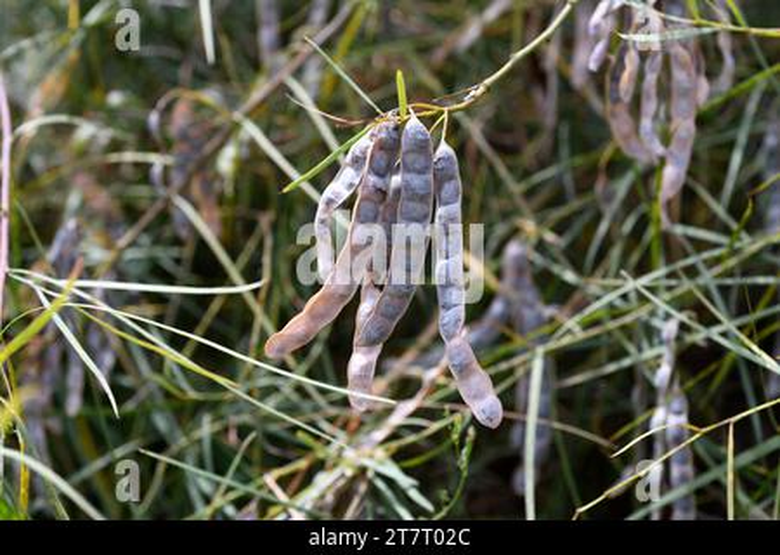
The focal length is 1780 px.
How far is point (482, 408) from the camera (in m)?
0.55
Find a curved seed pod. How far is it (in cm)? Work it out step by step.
Location: (455, 293)
Opposite edges: (441, 144), (486, 425)
Apparent size = sqrt((486 - 441)**2 + (425 - 144)**2) = 285 px
Physical size ~ 8.7 cm
Distance = focal length * physical size / apparent size = 1780 * 8.7 / 285 = 54.3 cm
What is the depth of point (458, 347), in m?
0.54
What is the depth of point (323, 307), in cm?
54.7
